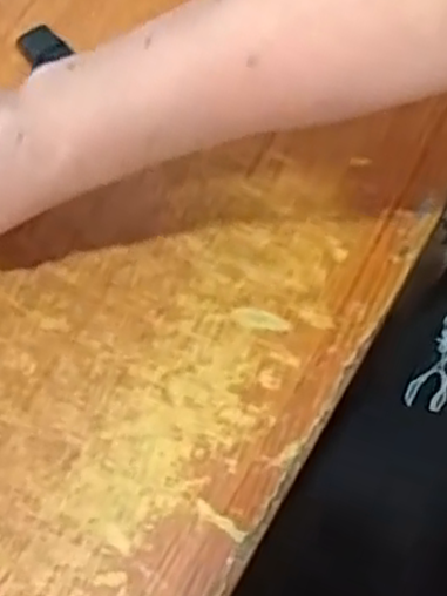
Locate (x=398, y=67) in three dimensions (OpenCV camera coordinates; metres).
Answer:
(0.063, -0.083, 0.338)

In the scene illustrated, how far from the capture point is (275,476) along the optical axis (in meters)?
0.399

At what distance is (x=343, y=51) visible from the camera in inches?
13.21

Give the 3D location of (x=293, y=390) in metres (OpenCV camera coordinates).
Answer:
(0.033, 0.044, 0.417)

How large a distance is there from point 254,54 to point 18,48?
212mm

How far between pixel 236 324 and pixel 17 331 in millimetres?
110

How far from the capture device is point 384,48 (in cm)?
33.1

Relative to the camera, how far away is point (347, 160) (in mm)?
477

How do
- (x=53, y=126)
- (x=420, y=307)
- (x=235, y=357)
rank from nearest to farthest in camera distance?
(x=53, y=126) → (x=235, y=357) → (x=420, y=307)

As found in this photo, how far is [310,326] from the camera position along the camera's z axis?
0.432 meters

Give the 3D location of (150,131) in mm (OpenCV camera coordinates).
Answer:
(-30, -67, 366)

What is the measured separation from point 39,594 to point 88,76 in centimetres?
22.4

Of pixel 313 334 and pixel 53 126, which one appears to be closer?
pixel 53 126

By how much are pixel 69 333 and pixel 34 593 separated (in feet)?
0.421

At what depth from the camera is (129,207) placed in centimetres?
46.8

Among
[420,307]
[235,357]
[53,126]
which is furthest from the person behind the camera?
[420,307]

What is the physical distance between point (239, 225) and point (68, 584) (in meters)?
0.199

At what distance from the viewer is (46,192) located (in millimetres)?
387

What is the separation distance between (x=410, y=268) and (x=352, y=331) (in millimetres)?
45

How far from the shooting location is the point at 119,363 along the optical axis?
42.4 centimetres

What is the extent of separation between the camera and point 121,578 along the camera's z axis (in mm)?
375

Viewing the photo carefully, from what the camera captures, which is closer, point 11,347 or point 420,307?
point 11,347
